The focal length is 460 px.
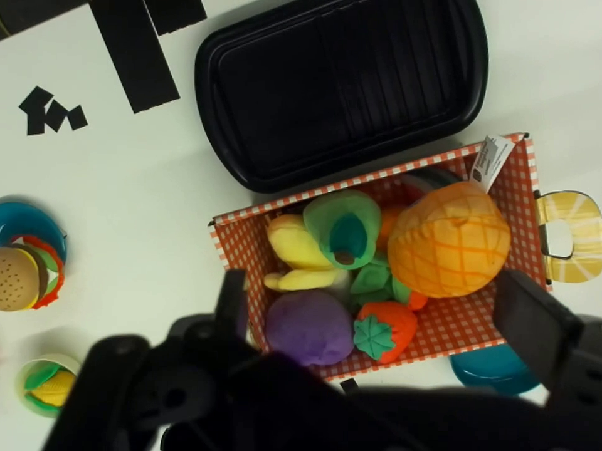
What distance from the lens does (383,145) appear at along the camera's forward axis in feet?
1.449

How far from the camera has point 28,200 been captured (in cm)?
48.7

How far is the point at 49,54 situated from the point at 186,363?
44.5 centimetres

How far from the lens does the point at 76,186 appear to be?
1.577 feet

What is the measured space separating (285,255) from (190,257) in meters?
0.134

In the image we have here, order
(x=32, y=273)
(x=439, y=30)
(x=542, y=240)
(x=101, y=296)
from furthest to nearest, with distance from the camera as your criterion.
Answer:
(x=101, y=296) > (x=32, y=273) > (x=439, y=30) > (x=542, y=240)

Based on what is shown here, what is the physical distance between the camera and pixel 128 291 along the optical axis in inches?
20.29

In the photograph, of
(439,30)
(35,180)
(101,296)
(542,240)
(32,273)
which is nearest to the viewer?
(542,240)

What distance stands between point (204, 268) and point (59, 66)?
25.1 centimetres

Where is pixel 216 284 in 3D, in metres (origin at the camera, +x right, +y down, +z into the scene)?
(-0.095, 0.066, 0.510)

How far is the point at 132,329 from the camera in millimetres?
529

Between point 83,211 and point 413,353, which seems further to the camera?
point 83,211

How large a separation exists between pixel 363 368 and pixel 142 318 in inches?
10.33

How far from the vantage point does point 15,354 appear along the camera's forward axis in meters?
0.547

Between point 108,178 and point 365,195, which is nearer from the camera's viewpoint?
point 365,195

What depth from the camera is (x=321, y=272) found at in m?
0.423

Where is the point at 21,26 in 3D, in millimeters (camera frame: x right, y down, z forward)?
(-751, -535, 1202)

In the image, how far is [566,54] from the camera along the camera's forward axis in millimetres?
433

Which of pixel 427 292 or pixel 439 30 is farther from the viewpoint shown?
pixel 439 30

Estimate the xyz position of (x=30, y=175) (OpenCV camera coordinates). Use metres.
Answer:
(-0.289, -0.053, 0.478)

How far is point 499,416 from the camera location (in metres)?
0.090

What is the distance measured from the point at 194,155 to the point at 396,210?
0.209m

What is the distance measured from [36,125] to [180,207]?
0.551ft
